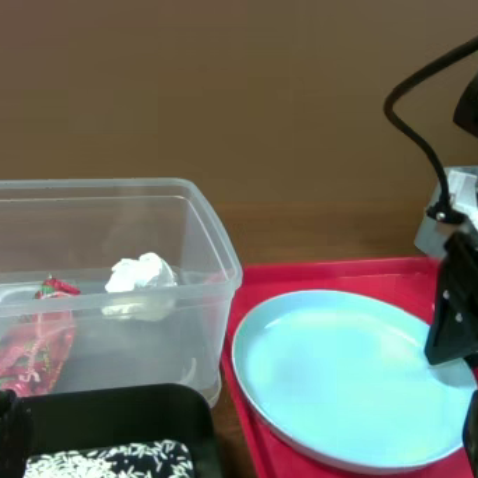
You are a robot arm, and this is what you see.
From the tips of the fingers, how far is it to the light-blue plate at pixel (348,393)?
0.265 m
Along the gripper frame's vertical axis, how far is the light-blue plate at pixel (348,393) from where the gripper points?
0.171 m down
